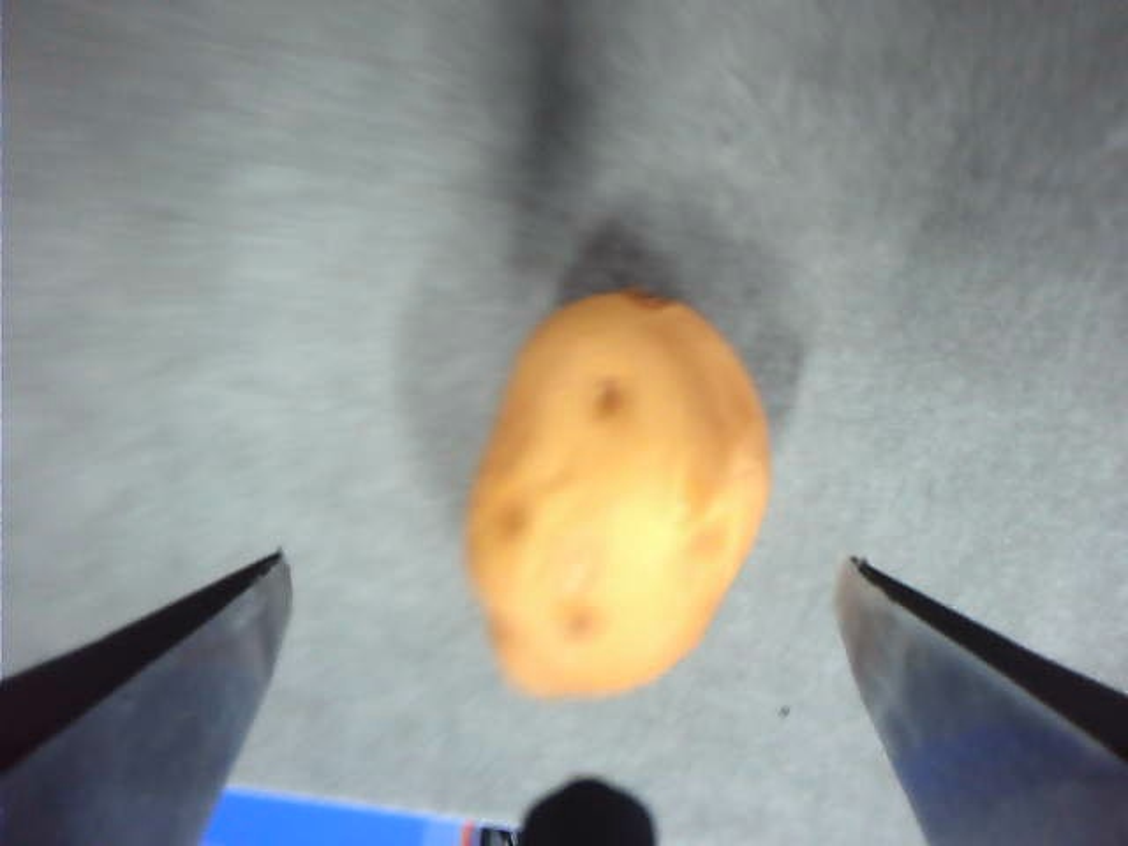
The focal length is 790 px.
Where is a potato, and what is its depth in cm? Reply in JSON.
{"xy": [621, 492], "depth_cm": 16.1}
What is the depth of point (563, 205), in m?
0.195
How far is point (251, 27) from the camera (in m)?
0.186
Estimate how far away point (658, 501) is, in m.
0.160
